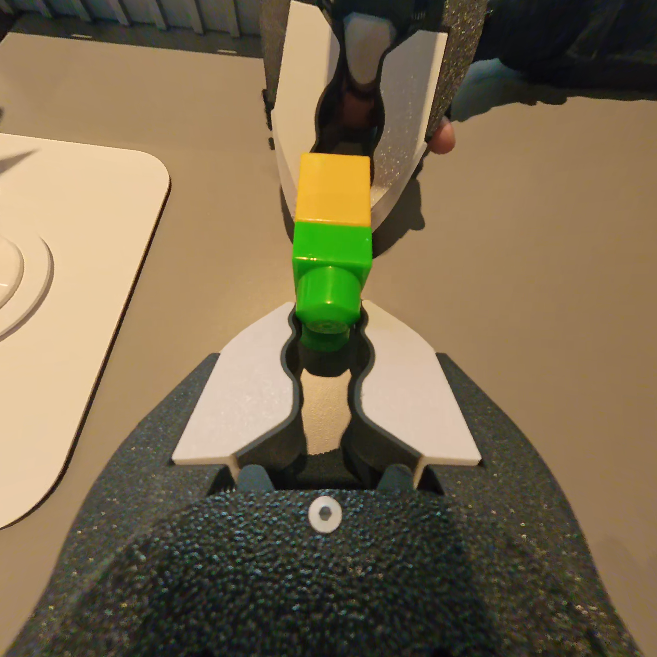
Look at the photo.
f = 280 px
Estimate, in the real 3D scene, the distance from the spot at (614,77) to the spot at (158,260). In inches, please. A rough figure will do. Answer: 16 in.
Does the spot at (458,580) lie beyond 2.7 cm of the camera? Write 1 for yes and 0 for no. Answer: 1
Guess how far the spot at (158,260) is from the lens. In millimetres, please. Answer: 171 mm.
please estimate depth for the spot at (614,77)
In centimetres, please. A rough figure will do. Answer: 25 cm.
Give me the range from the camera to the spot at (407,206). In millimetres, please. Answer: 198 mm.
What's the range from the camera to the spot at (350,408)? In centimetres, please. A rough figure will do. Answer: 15 cm.
